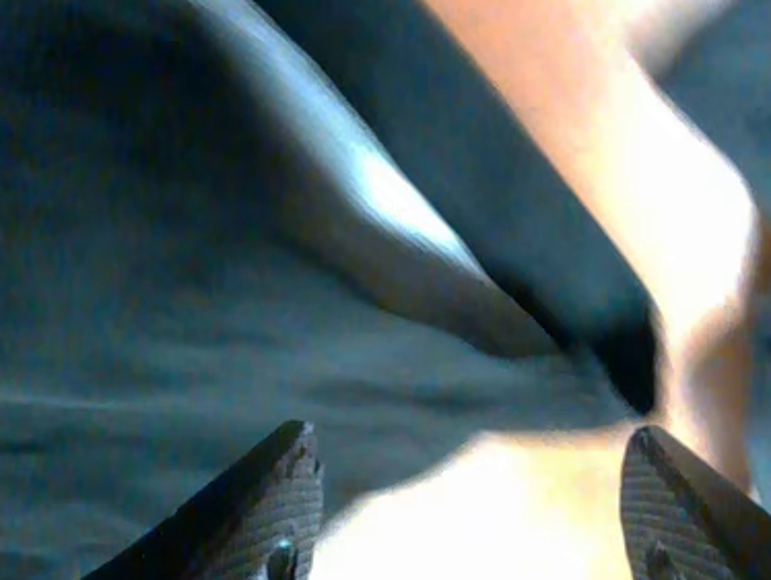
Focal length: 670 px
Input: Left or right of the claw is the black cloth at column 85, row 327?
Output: Left.
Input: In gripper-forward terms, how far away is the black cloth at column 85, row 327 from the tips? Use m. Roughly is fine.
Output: 0.06 metres.
